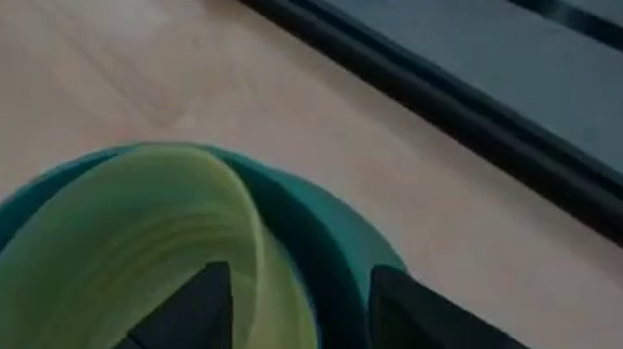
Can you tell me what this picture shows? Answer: A dim close-up shows dark gripper fingertips over a yellowish bowl-like container nested in a teal one, on a pale surface with a black-edged grey object nearby.
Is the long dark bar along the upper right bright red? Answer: No, it's black.
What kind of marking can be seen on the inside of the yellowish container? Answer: Its inner surface shows faint curved, ring-like ridges.
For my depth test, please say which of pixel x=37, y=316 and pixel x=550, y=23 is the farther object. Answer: Pixel x=550, y=23, by depth.
